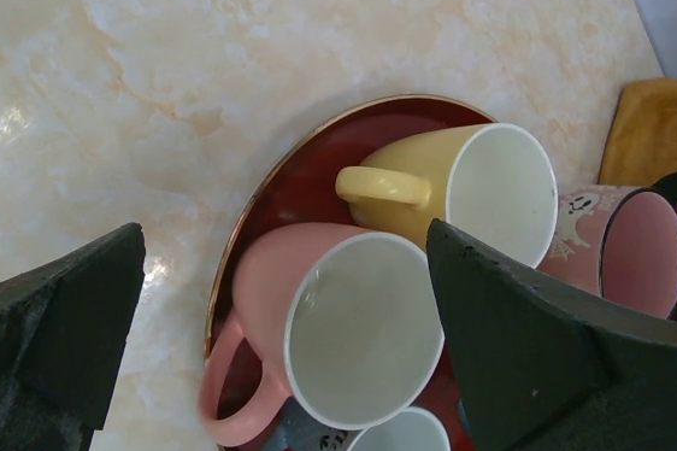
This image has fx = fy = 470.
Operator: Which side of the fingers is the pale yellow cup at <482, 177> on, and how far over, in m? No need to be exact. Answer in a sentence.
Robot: In the left-right direction, the pale yellow cup at <482, 177> is displaced from the claw by 0.11 m right.
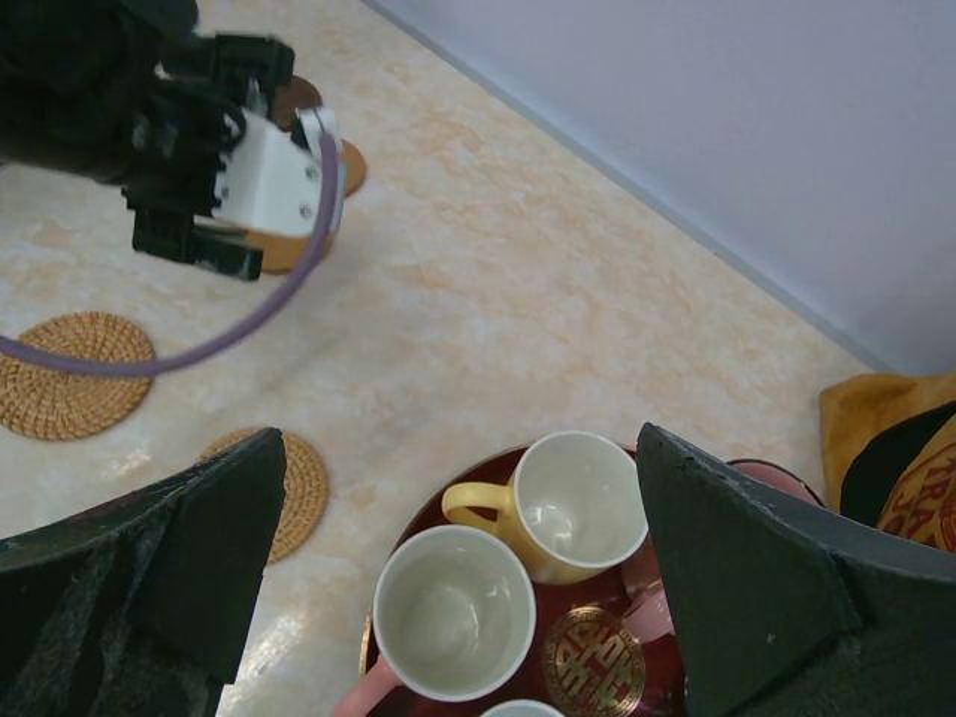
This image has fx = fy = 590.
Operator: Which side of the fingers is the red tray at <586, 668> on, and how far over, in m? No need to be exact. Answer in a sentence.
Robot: In the left-right direction, the red tray at <586, 668> is displaced from the claw by 0.07 m right.
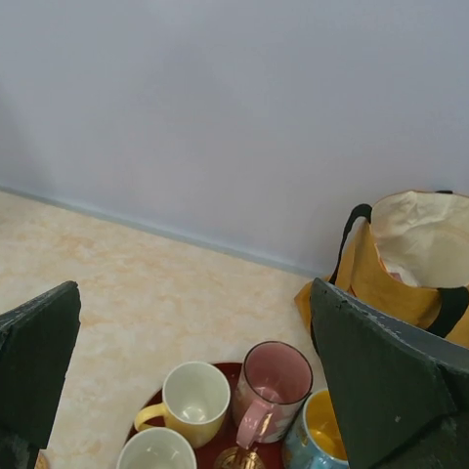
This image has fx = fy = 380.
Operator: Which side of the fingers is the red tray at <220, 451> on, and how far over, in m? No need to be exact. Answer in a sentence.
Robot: In the left-right direction, the red tray at <220, 451> is displaced from the claw by 0.02 m right.
